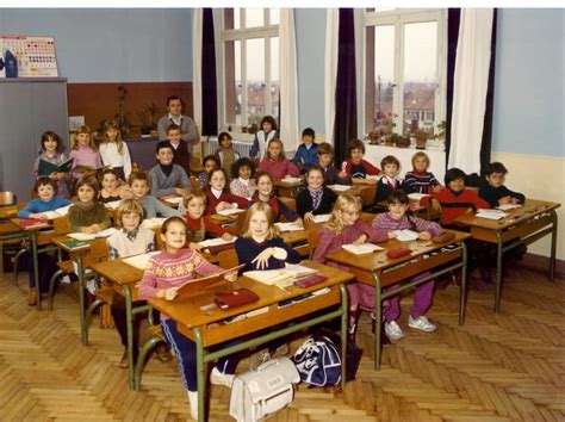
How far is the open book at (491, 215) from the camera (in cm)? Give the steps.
Edges: (476, 212), (507, 215)
Actual span ≈ 27.0 cm
Span in the image = √((507 - 476)² + (215 - 212)²) = 31 px
Focal length ≈ 640 px
Depth = focal length · actual span / span in the image = 640 · 27.0 / 31 = 557.4 cm
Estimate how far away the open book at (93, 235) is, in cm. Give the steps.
Edges: (68, 236), (118, 229)
Actual span ≈ 37.9 cm
Span in the image = √((118 - 68)² + (236 - 229)²) = 50 px
Depth = focal length · actual span / span in the image = 640 · 37.9 / 50 = 485.1 cm
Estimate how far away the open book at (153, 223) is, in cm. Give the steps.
Edges: (141, 225), (167, 218)
Actual span ≈ 21.6 cm
Span in the image = √((167 - 141)² + (225 - 218)²) = 27 px
Depth = focal length · actual span / span in the image = 640 · 21.6 / 27 = 512.0 cm
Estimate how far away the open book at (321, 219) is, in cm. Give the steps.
Edges: (312, 219), (330, 217)
Actual span ≈ 15.2 cm
Span in the image = √((330 - 312)² + (219 - 217)²) = 18 px
Depth = focal length · actual span / span in the image = 640 · 15.2 / 18 = 540.4 cm
